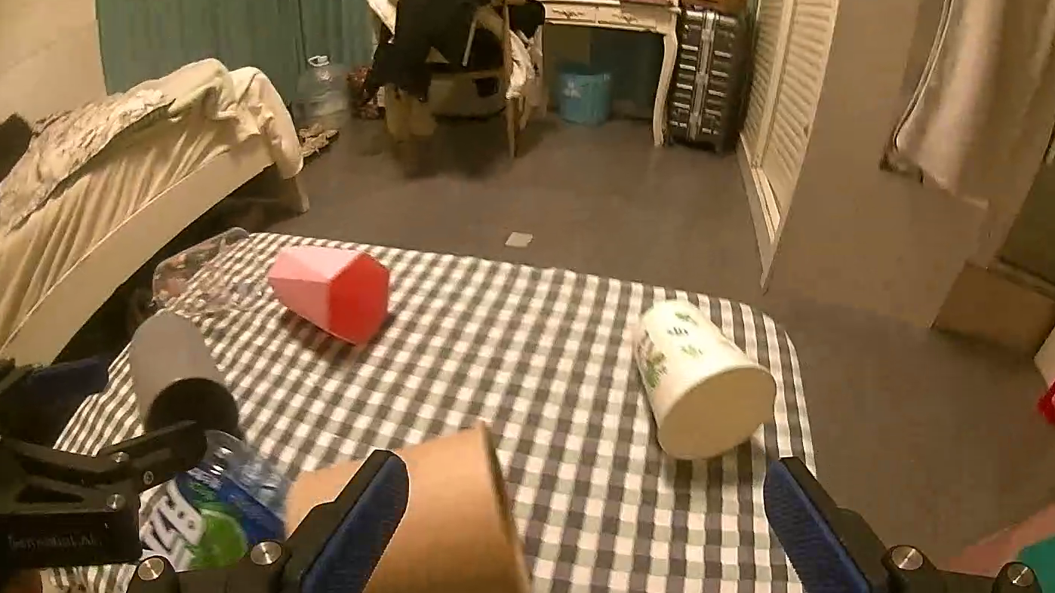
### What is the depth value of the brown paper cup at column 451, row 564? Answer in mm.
143 mm

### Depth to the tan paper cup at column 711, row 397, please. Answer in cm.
24 cm

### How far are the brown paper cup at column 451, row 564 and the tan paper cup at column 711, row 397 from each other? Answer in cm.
15 cm

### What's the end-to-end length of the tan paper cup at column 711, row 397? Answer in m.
0.09 m

